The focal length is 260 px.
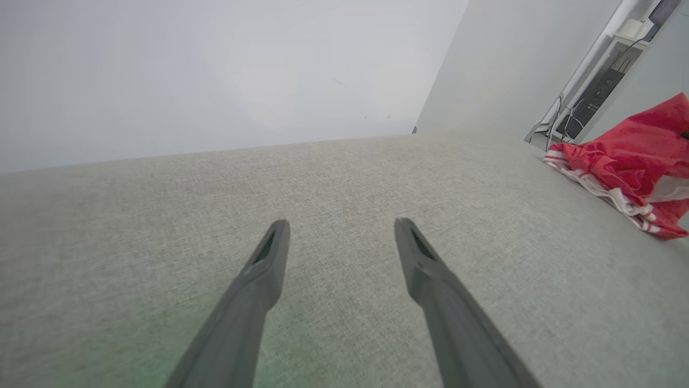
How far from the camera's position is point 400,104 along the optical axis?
0.499 m

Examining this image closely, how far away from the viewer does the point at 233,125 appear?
34.7 centimetres

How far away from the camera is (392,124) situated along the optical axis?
1.688 feet

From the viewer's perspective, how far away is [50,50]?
21.1 centimetres

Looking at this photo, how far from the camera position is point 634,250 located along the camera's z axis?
0.215 metres

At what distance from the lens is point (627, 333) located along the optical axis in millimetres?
144
